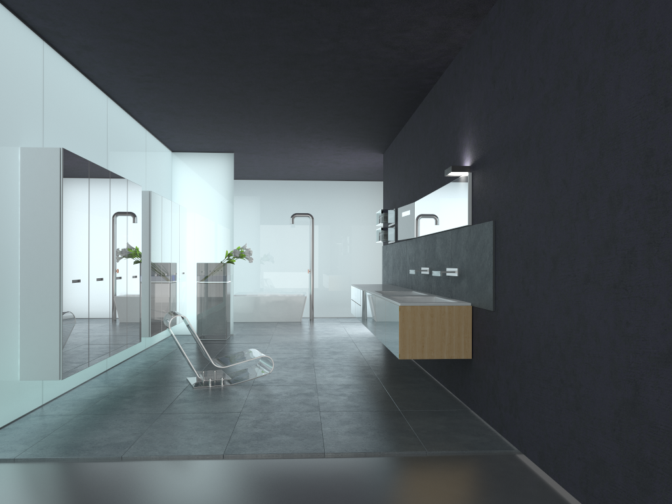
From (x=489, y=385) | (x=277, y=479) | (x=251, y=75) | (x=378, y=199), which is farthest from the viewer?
(x=378, y=199)

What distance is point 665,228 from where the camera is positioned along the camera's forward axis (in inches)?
108

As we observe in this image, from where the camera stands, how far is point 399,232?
944 cm

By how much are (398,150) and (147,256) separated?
15.2 ft

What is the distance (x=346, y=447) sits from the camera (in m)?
4.65

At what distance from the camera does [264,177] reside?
1554 cm

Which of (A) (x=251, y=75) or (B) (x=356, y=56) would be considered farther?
(A) (x=251, y=75)

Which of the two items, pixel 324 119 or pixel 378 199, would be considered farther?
pixel 378 199

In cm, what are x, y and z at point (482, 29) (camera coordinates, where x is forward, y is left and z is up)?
(552, -139, 223)

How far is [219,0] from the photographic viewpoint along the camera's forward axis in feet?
16.8

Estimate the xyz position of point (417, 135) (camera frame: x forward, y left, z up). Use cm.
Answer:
(865, -121, 192)

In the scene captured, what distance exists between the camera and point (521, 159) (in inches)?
179

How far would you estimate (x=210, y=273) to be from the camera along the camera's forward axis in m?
11.2

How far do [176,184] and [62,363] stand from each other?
22.9 ft

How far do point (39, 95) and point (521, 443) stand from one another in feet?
18.4

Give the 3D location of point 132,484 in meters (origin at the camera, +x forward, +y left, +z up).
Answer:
(3.91, 1.37, -1.48)

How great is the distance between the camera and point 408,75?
7.12 meters

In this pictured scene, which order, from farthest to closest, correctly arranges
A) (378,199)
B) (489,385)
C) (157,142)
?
(378,199), (157,142), (489,385)

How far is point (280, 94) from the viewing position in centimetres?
796

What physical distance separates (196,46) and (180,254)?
536 cm

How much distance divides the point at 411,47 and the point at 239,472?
4.58 meters

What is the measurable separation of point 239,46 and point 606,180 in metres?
4.30

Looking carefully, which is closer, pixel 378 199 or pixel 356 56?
pixel 356 56
